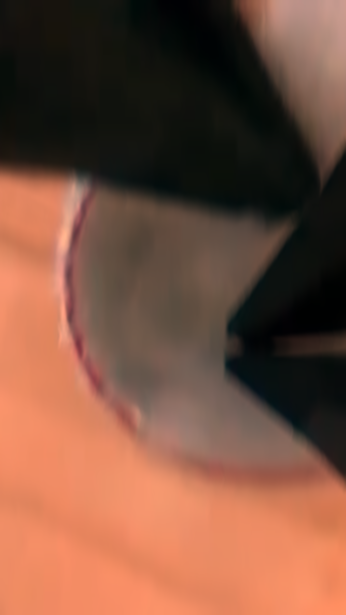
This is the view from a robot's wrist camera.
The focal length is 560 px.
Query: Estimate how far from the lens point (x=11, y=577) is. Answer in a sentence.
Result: That's 8.1 inches.
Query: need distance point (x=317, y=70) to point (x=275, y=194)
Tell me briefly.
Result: Roughly 5.5 inches.
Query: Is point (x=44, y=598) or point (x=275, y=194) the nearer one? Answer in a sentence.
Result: Pretty sure it's point (x=275, y=194).
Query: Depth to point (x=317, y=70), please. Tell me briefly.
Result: Around 9.1 inches.
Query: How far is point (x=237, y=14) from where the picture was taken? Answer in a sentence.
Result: I'd estimate 3.8 inches.
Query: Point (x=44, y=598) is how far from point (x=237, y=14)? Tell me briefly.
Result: Roughly 7.9 inches.
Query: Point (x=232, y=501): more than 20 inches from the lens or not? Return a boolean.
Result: false
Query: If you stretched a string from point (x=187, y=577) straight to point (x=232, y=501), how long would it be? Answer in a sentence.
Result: I'd say 1.3 inches.
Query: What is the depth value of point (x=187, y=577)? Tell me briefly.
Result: About 7.8 inches.
